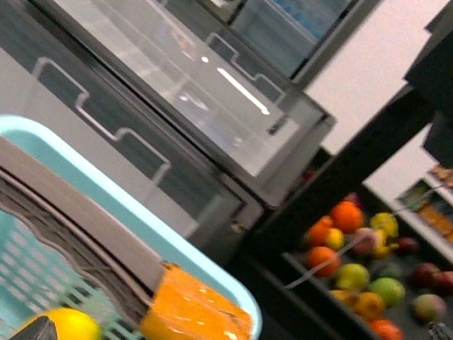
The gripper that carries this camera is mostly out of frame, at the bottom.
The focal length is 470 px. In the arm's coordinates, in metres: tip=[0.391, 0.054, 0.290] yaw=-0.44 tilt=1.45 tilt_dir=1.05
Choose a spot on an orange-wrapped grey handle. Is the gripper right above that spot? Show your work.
Orange-wrapped grey handle: at (195, 326)
Spot straight below the gripper: below the image
Gap right in the image ≈ 0.030 m
Gap up in the image ≈ 0.063 m
Image right, in the arm's axes = (cos(yaw), sin(yaw)) = (cos(-0.44), sin(-0.44)) = (0.905, -0.426)
Image up, in the arm's axes = (-sin(yaw), cos(yaw)) = (0.426, 0.905)
Move = gap right × image right + gap up × image up = 0.030 × (0.905, -0.426) + 0.063 × (0.426, 0.905) = (0.054, 0.044) m
New position = tip + move = (0.391, 0.054) + (0.054, 0.044) = (0.445, 0.098) m
Distance to move = √(0.054² + 0.044²) = 0.070 m
Lined up (within 0.02 m)? 0.070 ≥ 0.02, so no
